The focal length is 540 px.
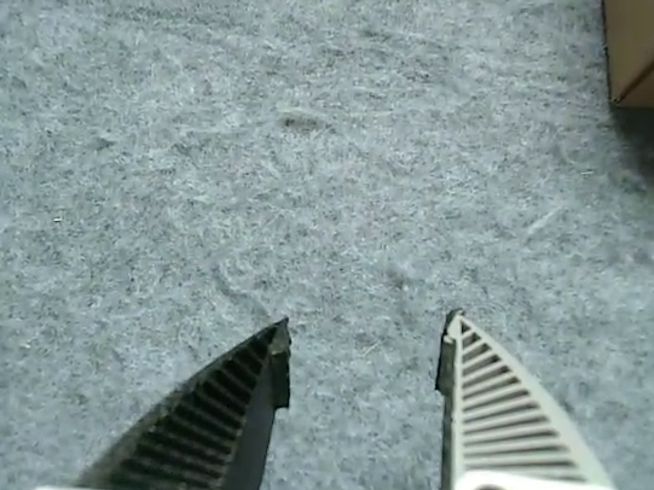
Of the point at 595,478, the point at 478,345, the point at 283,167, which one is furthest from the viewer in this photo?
the point at 283,167

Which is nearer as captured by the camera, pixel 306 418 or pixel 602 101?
pixel 306 418

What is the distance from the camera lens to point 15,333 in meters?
0.17

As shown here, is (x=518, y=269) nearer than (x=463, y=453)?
No

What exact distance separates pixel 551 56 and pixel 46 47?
0.18m

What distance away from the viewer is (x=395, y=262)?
0.17 m

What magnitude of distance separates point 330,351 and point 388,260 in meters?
0.03

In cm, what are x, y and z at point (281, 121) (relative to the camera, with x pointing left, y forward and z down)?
(1.6, 18.5, -4.2)

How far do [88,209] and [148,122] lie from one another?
0.117 feet

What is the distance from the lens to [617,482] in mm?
150

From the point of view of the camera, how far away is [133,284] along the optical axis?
0.17m

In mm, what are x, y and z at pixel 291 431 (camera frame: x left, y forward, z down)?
(10, 157, 54)

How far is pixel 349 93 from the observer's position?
0.19 metres

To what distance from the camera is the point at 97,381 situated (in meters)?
0.16

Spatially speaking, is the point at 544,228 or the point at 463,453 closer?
the point at 463,453

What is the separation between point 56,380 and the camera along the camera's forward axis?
16.5 centimetres

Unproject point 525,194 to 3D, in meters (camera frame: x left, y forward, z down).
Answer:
(-0.063, 0.174, -0.016)

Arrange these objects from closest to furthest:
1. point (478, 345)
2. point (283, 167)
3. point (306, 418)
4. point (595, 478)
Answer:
point (595, 478) < point (478, 345) < point (306, 418) < point (283, 167)

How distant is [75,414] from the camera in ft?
0.53

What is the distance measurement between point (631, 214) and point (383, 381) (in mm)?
93

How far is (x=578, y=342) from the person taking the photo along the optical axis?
0.16m

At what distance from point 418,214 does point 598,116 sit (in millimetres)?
68

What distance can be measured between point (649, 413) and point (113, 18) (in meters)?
0.22
